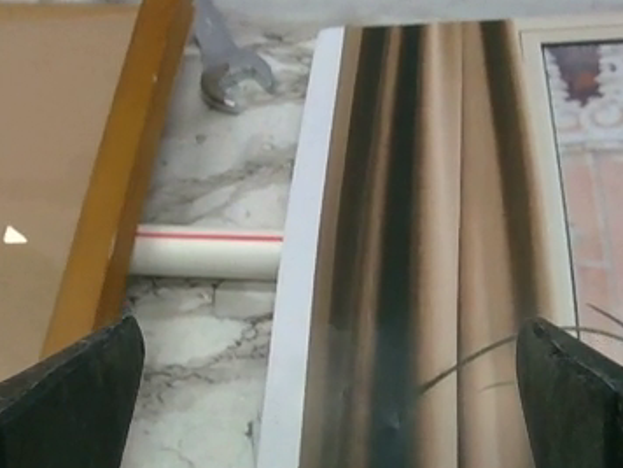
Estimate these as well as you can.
Does the wrench located at column 228, row 62 lie closer than 50 cm to the tips of the claw? (yes/no)
Answer:
yes
Along the gripper's axis, how far is the white pipe located at column 165, row 251 ahead of the jaws? Answer in cm. Number only.
Answer:
12.7
Is the gripper currently to the right of the white pipe located at column 165, row 251, so that it must move left? (yes/no)
Answer:
yes
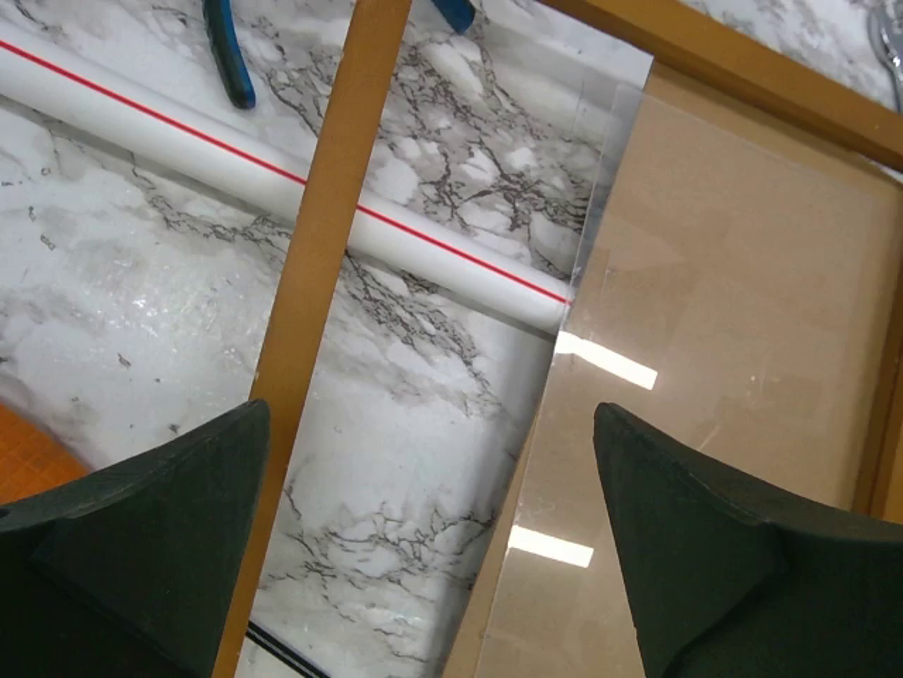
Does the brown backing located at column 302, row 302 lie closer than 3 cm to the tips of the claw? (yes/no)
Answer:
no
Along the gripper's axis, how far is the white pipe located at column 48, row 78 ahead of the jaws? Answer in cm. Number only.
Answer:
11.7
Is the gripper currently to the right of the white pipe located at column 48, row 78, so that it must move left? (yes/no)
Answer:
yes
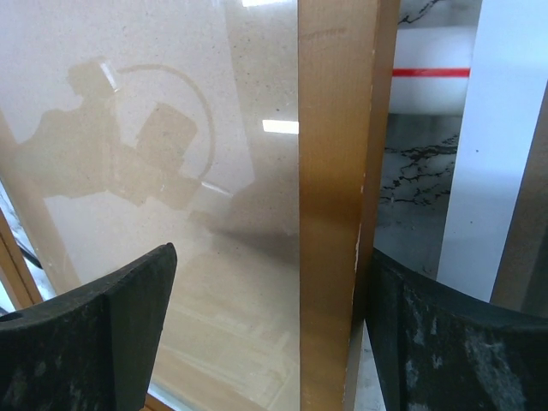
Does the white pipe located at column 432, row 59 lie closer than 19 cm to the tips of the claw? (yes/no)
Answer:
yes
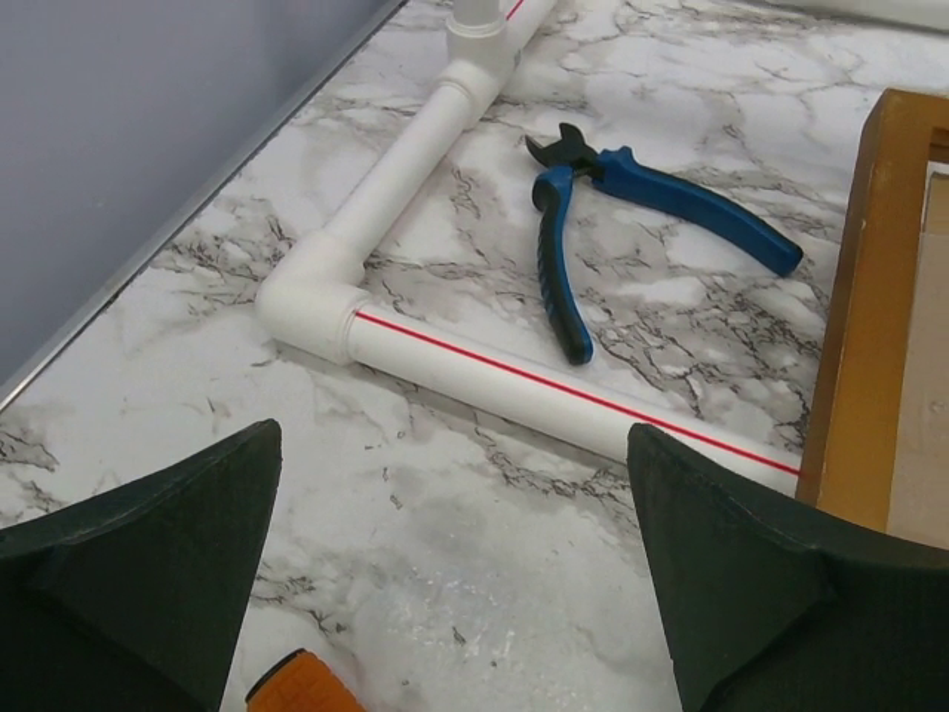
Does the white pipe located at column 587, row 416 lie closer than 5 cm to the tips of the claw? (yes/no)
Answer:
no
